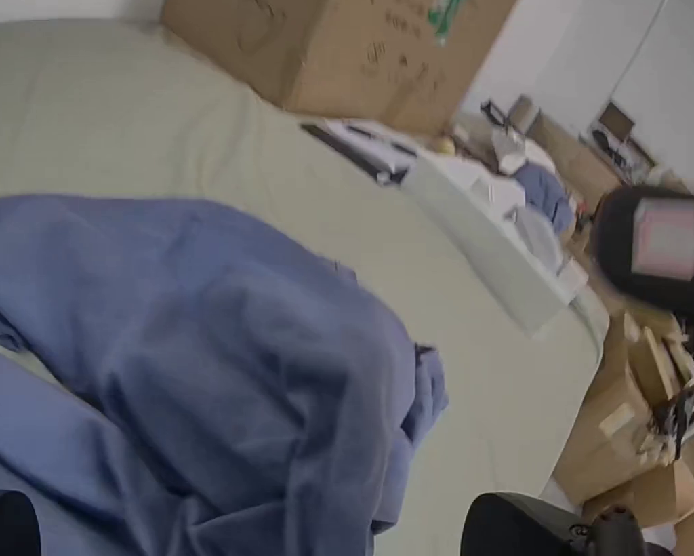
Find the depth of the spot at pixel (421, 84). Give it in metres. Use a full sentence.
The estimated depth of the spot at pixel (421, 84) from the camera is 0.763 m.

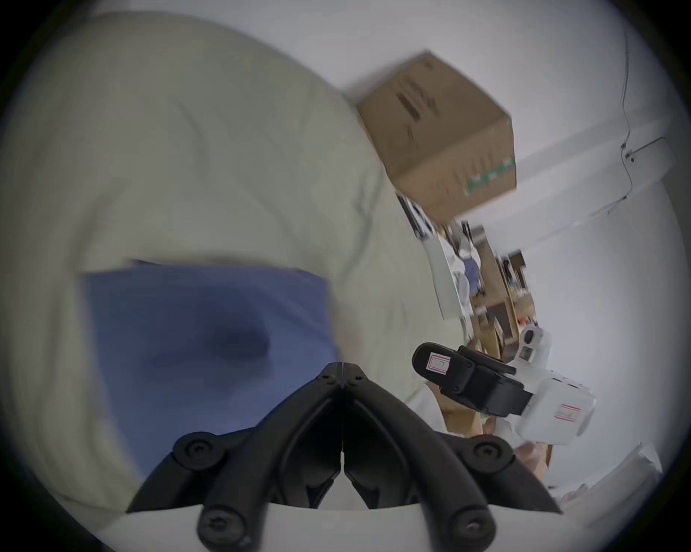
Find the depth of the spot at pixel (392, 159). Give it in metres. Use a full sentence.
The estimated depth of the spot at pixel (392, 159) from the camera is 0.702 m.

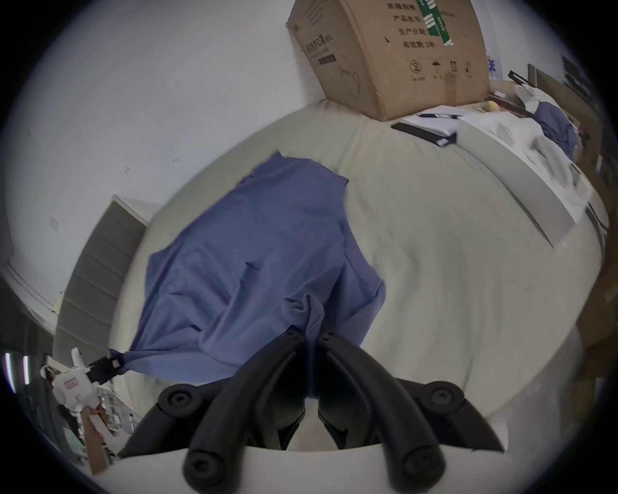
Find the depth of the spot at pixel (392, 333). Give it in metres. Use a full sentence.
The estimated depth of the spot at pixel (392, 333) from the camera is 0.166 m.

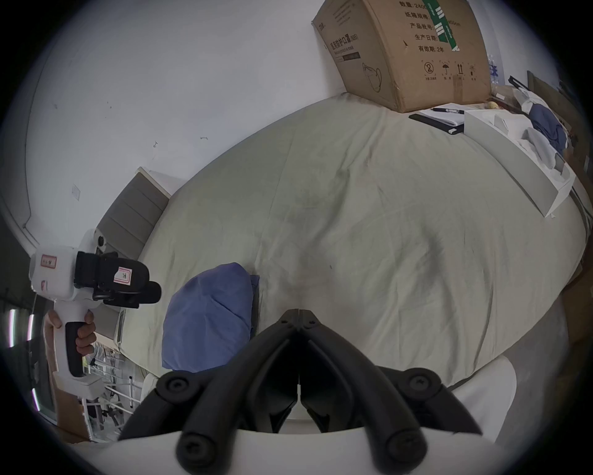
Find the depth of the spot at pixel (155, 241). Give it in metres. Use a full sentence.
The estimated depth of the spot at pixel (155, 241) from the camera is 0.719 m.

